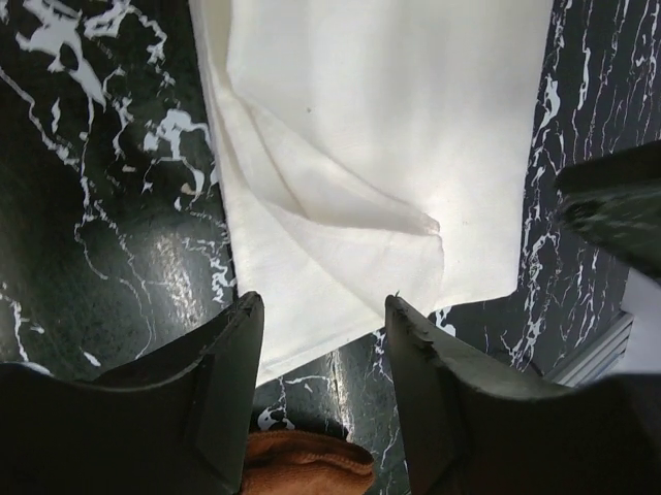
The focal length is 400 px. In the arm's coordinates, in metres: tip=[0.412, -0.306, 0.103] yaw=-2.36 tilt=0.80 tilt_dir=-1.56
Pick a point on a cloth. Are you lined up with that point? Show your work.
Cloth: at (370, 121)
Where the gripper would land if lowered straight down: (234, 244)
Gap right in the image ≈ 0.087 m
Gap up in the image ≈ 0.064 m
Image right, in the arm's axes = (cos(yaw), sin(yaw)) = (cos(-2.36), sin(-2.36)) = (-0.710, -0.704)
Image up, in the arm's axes = (-sin(yaw), cos(yaw)) = (0.704, -0.710)
Move = gap right * image right + gap up * image up = 0.087 * (-0.710, -0.704) + 0.064 * (0.704, -0.710) = (-0.017, -0.107) m
New position = tip + move = (0.412, -0.306) + (-0.017, -0.107) = (0.395, -0.413) m
Length of the move = sqrt((-0.017)^2 + (-0.107)^2) = 0.108 m
Lined up (within 0.02 m)? 0.108 >= 0.02, so no
